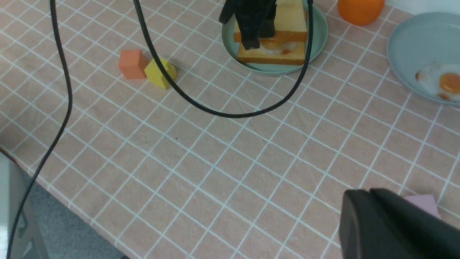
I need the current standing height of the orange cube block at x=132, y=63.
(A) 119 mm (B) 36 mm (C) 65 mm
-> (B)
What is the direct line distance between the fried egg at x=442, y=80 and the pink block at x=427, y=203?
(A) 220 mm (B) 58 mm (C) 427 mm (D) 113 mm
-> (A)
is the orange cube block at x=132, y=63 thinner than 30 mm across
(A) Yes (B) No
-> (B)
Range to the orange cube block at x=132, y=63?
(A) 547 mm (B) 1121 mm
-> (A)
